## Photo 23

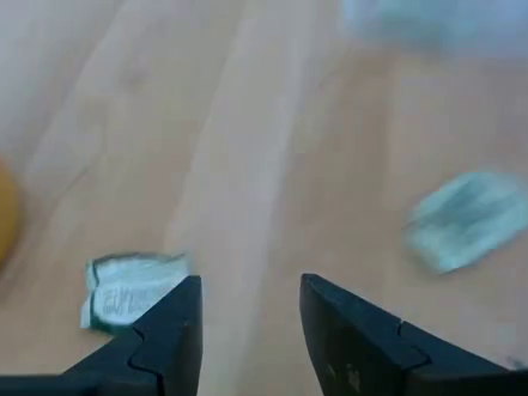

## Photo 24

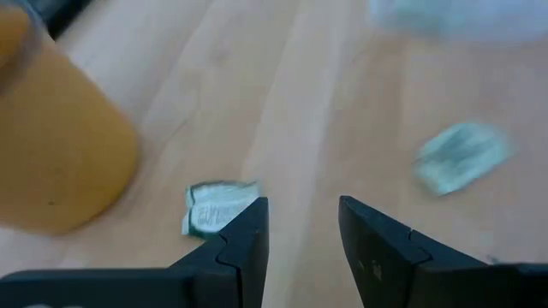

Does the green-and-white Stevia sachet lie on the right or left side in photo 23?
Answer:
right
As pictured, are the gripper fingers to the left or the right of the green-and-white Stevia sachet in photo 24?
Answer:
left
